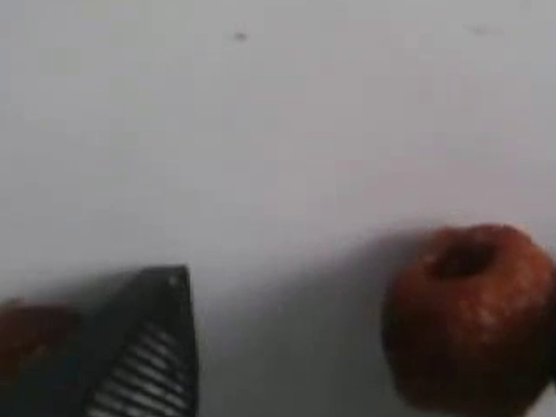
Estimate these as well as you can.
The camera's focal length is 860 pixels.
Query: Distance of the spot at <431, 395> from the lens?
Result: Close to 11 cm.
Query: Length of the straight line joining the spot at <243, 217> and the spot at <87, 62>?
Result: Best guess: 3 cm.
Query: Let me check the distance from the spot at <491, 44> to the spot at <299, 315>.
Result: Just about 5 cm.
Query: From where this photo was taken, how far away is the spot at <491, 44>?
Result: Approximately 11 cm.
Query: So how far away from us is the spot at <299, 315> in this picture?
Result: Around 13 cm.
